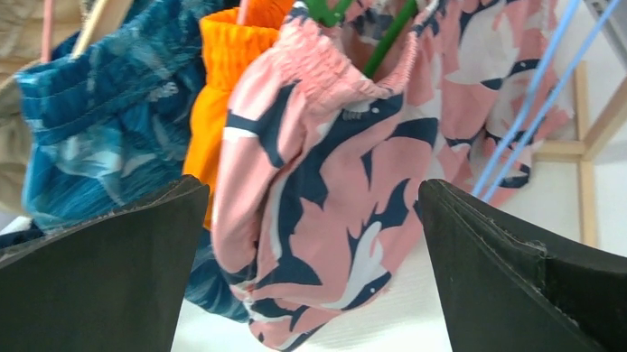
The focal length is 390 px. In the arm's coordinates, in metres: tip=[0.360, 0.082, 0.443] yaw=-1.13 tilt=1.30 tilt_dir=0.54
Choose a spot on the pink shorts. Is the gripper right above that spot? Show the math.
Pink shorts: at (343, 162)
Where the gripper would land: (404, 251)
Offset right in the picture ≈ -0.012 m
Offset up in the picture ≈ 0.038 m
Picture right, in the arm's axes = (cos(yaw), sin(yaw)) = (cos(-1.13), sin(-1.13)) = (0.427, -0.904)
Picture up, in the arm's axes = (-sin(yaw), cos(yaw)) = (0.904, 0.427)
Move = offset right × picture right + offset up × picture up = -0.012 × (0.427, -0.904) + 0.038 × (0.904, 0.427) = (0.029, 0.027) m
Goal = tip + move = (0.360, 0.082) + (0.029, 0.027) = (0.389, 0.109) m
Distance to move = √(0.029² + 0.027²) = 0.040 m
Lined up (within 0.02 m)? 0.040 ≥ 0.02, so no
